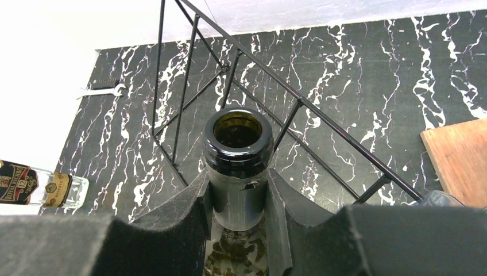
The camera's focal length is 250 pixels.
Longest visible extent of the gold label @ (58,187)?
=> 60 mm end to end.
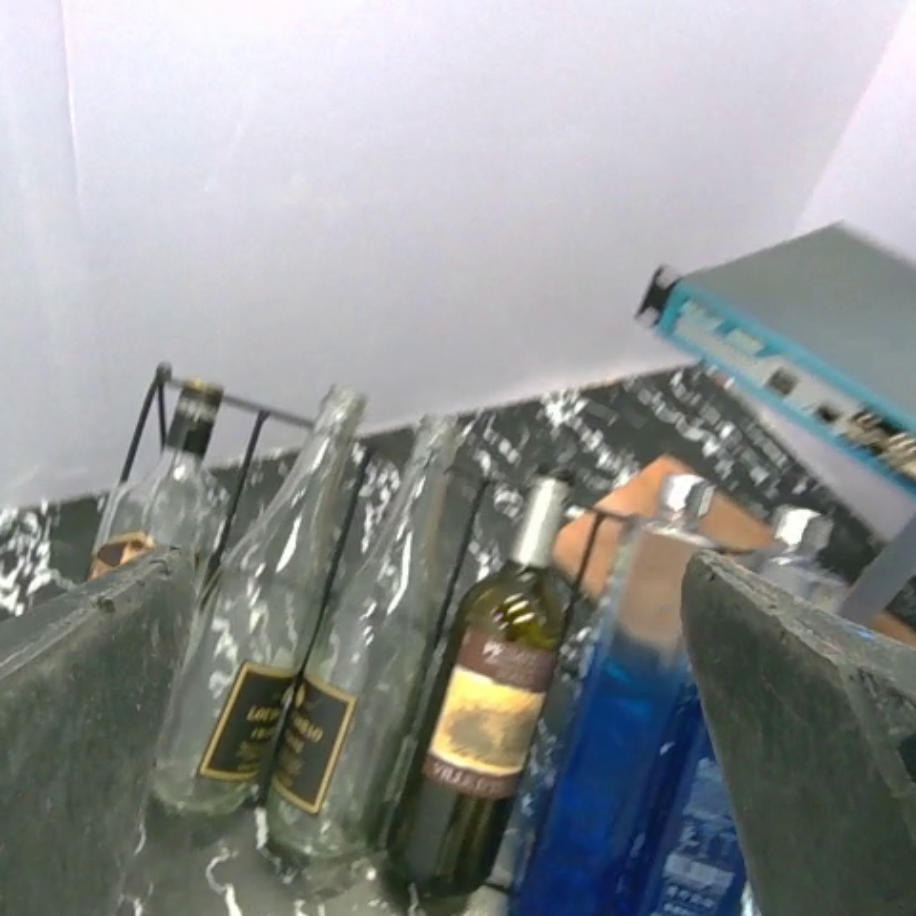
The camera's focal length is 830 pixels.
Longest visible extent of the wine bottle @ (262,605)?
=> 301 mm end to end.
